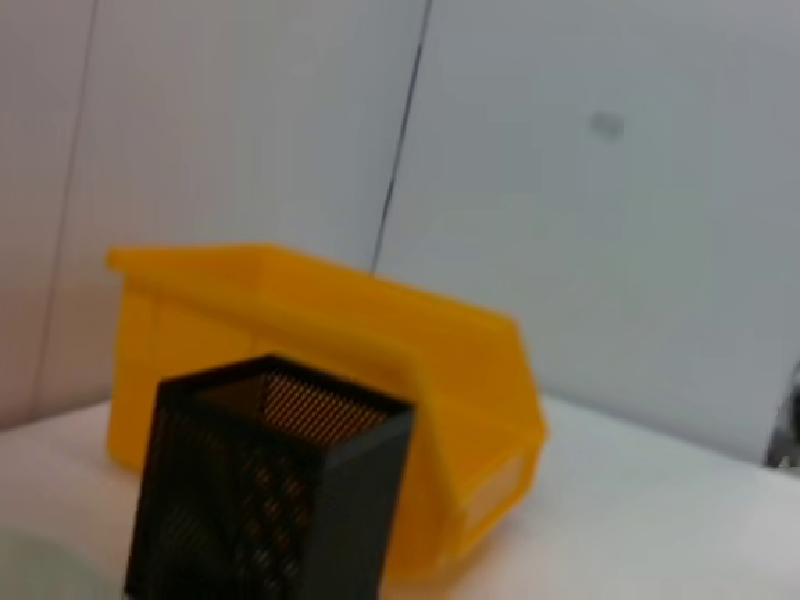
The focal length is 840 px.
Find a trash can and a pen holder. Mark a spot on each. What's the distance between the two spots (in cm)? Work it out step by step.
Trash can: pixel (409, 352), depth ~ 36.5 cm
Pen holder: pixel (261, 490), depth ~ 27.4 cm
Gap in the image plane ~ 5.8 cm
Depth gap = 36.5 - 27.4 = 9.1 cm
Straight-line distance = sqrt(gap in the image plane**2 + depth gap**2) = sqrt(5.8**2 + 9.1**2) = 10.8 cm
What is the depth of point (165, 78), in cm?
52.3
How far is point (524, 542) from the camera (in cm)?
47.5
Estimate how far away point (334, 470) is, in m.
0.27
